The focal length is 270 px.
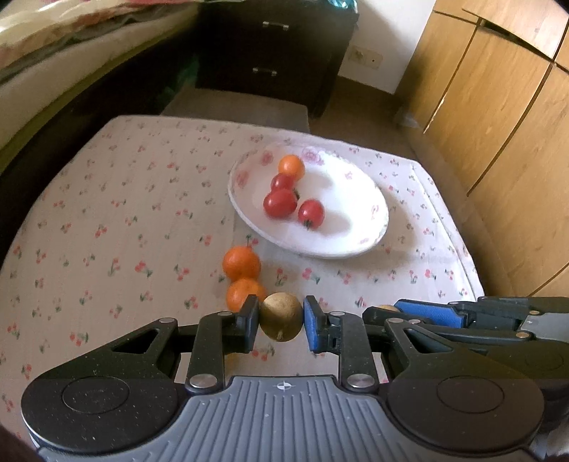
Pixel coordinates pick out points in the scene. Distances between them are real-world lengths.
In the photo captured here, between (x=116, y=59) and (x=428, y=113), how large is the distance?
118.0cm

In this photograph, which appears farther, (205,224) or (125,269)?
(205,224)

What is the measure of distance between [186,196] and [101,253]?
116 millimetres

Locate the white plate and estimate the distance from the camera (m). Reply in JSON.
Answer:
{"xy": [359, 228], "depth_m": 0.303}

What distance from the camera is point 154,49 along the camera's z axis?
49.6 centimetres

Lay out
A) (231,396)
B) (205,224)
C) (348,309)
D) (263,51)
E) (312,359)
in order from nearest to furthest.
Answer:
(231,396)
(312,359)
(348,309)
(205,224)
(263,51)

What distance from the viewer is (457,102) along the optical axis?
0.80 meters

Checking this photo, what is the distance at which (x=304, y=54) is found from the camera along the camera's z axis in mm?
843

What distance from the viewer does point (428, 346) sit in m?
0.08

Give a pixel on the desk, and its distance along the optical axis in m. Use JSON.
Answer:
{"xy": [106, 221], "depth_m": 0.238}

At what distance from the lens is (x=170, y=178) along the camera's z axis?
11.93 inches

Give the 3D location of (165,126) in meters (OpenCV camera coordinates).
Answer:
(-0.188, -0.167, 0.372)

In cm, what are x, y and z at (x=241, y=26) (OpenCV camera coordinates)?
(-15.5, -73.9, 74.7)

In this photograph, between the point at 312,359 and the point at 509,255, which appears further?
the point at 509,255

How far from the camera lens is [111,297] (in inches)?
7.62

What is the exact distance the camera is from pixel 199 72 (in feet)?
2.87

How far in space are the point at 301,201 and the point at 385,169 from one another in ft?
0.65

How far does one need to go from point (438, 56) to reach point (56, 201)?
140.1cm

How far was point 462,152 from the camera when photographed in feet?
2.62

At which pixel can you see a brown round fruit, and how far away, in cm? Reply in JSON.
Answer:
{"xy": [282, 316], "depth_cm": 14.0}
